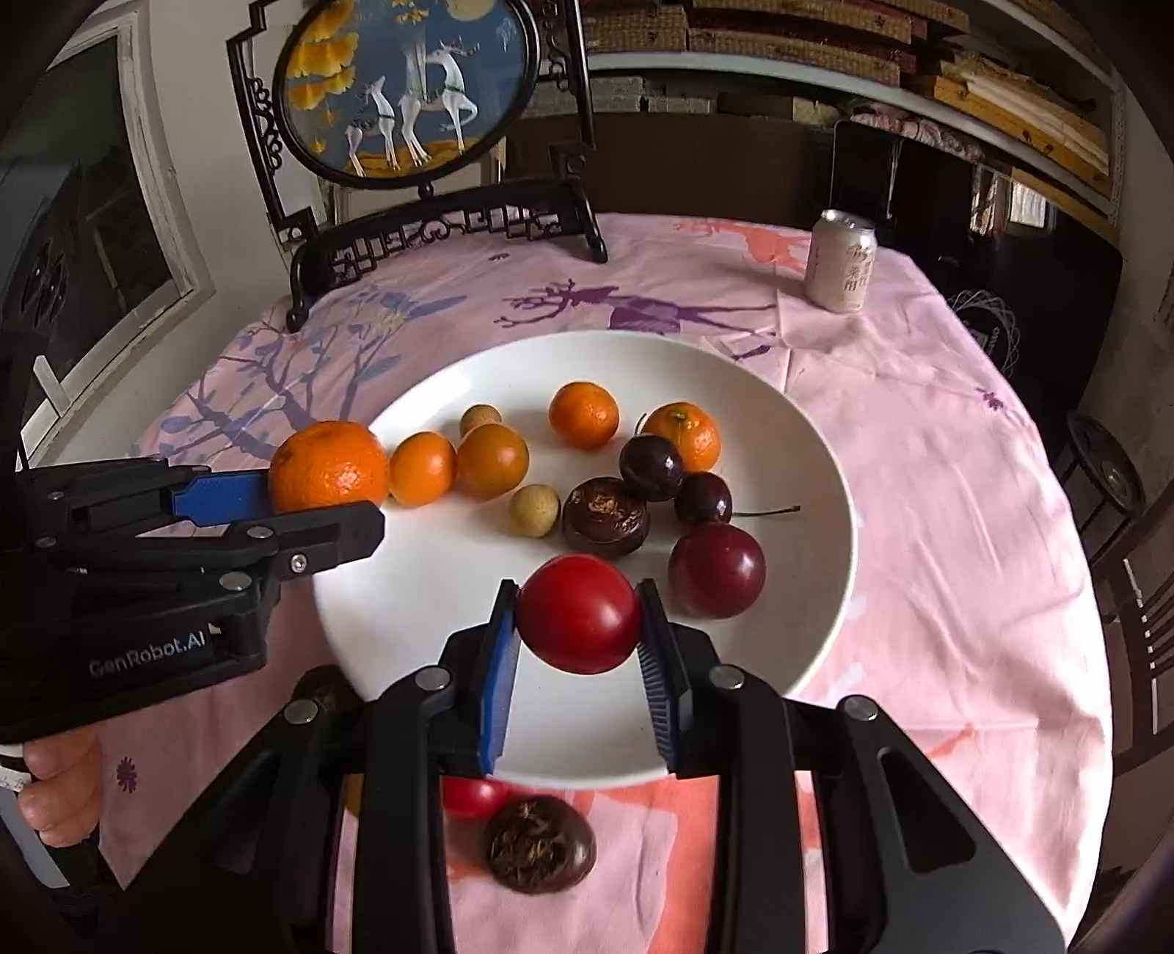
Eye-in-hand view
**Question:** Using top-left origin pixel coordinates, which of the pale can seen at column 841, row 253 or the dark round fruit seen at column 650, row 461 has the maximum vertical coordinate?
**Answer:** The dark round fruit

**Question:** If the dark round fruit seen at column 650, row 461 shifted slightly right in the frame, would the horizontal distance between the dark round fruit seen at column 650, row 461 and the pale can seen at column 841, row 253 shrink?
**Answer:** Yes

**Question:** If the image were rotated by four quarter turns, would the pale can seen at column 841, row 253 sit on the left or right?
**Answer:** Right

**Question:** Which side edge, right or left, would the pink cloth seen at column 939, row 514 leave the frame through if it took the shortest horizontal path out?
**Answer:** Right

